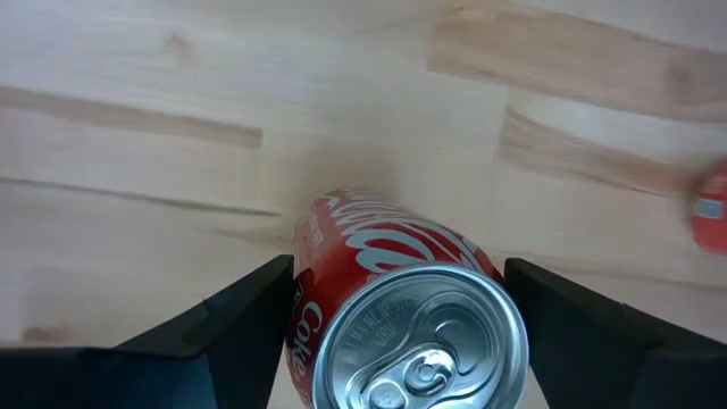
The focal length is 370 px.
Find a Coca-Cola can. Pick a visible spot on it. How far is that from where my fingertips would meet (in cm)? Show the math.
Where the fingertips would meet: at (401, 273), depth ~ 11.0 cm
Coca-Cola can: at (407, 339), depth ~ 8.7 cm
Forward = object depth - fingertip depth = 8.7 - 11.0 = -2.3 cm
Right of the fingertips ~ -0.1 cm
Down from the fingertips ~ 1.2 cm
Distance = sqrt(forward**2 + right**2 + down**2) = sqrt((-2.3)**2 + (-0.1)**2 + 1.2**2) = 2.6 cm
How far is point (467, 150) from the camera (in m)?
0.205
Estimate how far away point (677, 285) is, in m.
0.250
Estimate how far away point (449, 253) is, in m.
0.090
